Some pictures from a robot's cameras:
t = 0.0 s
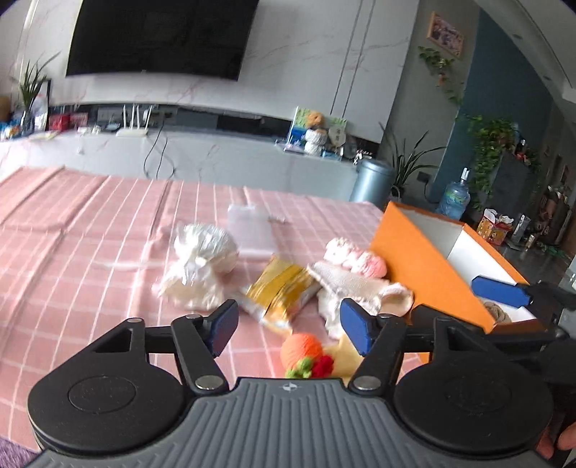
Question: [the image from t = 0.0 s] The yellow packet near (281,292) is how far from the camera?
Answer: 29.4 cm

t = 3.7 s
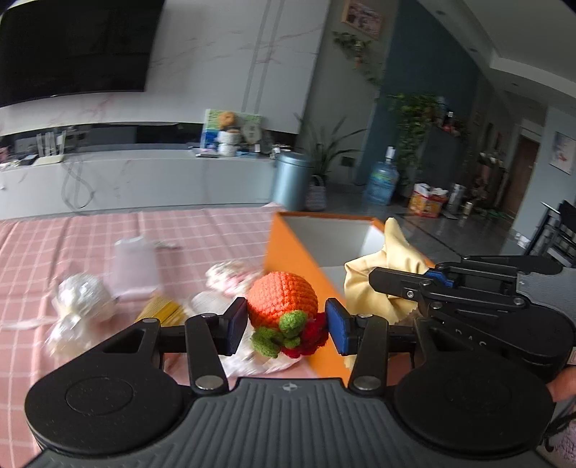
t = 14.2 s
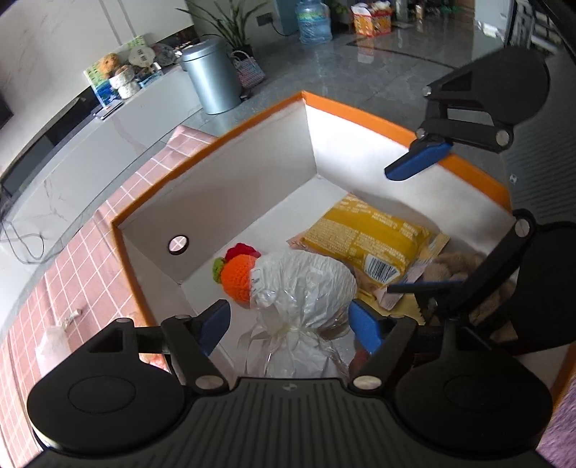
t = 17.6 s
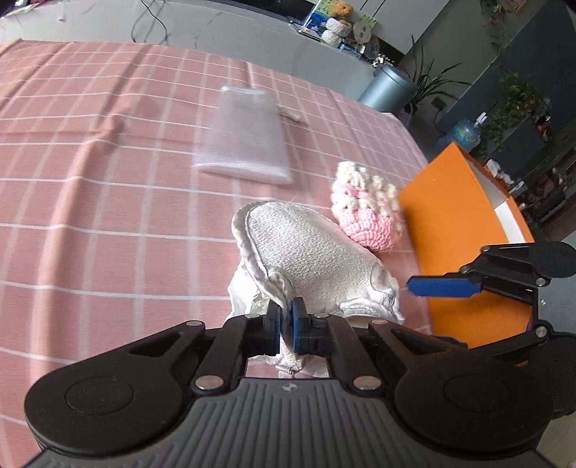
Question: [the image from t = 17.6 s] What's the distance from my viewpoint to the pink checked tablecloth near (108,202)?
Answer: 17.2 cm

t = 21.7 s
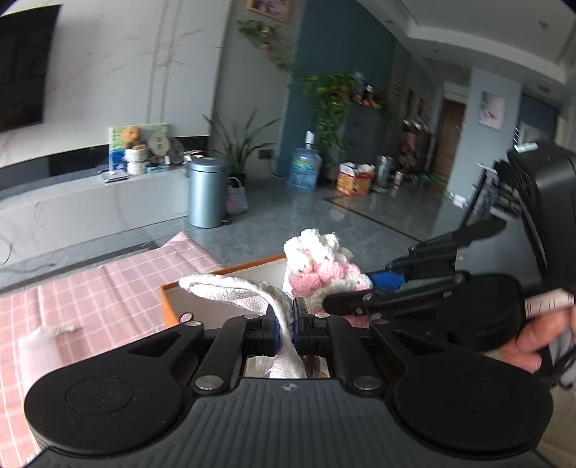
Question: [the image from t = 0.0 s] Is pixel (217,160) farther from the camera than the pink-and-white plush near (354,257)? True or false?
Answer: True

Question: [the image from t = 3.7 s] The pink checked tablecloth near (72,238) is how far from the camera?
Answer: 40.6 cm

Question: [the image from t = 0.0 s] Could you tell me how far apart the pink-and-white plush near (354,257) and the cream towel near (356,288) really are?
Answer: 5.5 cm

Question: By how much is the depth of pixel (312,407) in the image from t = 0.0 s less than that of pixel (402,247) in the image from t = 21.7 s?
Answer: 175.1 cm

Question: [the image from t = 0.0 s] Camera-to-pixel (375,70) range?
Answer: 160.1 cm

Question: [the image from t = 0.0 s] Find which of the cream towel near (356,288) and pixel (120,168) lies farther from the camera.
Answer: Pixel (120,168)

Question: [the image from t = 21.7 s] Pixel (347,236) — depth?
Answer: 180.3 cm

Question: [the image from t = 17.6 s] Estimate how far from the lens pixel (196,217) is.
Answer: 20.2 cm

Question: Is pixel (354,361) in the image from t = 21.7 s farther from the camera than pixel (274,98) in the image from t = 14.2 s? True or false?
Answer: False

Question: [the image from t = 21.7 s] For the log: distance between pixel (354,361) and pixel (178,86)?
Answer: 186.2 cm

